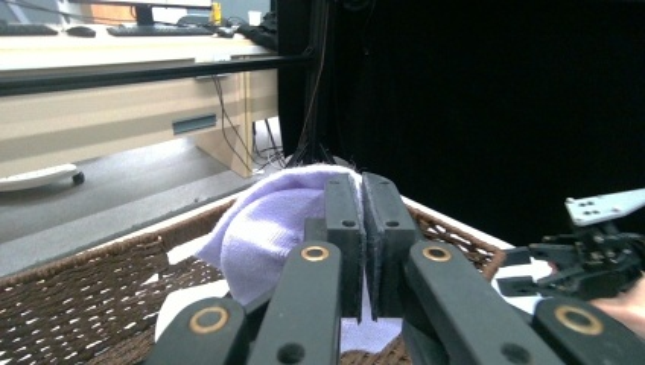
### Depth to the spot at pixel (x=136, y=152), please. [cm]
214.2 cm

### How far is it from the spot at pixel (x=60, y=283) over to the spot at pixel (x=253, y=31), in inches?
64.4 in

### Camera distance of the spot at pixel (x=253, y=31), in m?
1.670 m

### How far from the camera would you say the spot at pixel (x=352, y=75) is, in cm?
157.6 cm

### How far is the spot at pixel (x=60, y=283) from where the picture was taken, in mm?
284 mm

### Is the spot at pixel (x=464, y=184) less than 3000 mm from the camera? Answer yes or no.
yes

